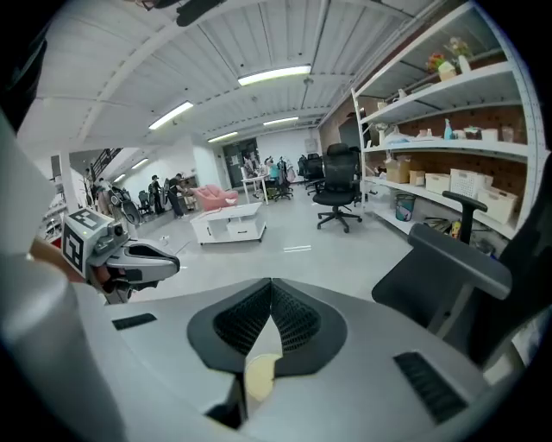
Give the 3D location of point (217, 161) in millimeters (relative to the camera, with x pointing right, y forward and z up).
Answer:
(-2403, 5134, 2385)

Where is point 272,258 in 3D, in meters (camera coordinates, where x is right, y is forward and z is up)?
(-0.007, 1.365, -0.445)

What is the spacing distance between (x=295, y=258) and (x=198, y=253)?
4.402 ft

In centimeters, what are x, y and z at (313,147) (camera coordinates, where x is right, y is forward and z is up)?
(169.4, 502.2, 296.9)

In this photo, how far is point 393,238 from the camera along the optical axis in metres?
1.187

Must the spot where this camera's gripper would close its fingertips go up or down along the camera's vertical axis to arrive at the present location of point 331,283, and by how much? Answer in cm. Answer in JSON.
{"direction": "down", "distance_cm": 47.6}

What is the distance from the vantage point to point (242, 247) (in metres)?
1.678

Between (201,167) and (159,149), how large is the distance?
2.047m

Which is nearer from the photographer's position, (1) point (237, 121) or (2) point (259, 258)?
(2) point (259, 258)

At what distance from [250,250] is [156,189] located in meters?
5.082

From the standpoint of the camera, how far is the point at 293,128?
186.62 inches

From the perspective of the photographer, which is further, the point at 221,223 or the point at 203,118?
the point at 203,118

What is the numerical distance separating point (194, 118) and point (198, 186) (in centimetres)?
228.0

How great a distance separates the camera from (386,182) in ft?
4.080

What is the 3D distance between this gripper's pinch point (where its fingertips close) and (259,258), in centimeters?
136.6

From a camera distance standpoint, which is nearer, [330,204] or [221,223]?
[330,204]

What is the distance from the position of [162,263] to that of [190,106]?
3.079 meters

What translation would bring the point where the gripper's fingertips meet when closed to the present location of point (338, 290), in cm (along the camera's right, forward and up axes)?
(49.5, 73.9, -49.8)

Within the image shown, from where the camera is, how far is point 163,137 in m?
3.197

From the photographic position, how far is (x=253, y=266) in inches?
50.81

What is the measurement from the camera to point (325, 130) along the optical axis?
4.443 m

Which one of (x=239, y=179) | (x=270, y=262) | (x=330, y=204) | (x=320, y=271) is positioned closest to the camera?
(x=320, y=271)

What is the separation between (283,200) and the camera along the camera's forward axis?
359.0 centimetres

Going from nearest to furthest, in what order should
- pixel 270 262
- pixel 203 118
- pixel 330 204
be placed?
pixel 270 262, pixel 330 204, pixel 203 118

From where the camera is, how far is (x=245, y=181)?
321.3cm

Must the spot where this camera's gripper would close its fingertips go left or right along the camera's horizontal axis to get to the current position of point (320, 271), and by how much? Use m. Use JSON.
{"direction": "right", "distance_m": 0.422}

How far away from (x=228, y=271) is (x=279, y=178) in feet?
9.159
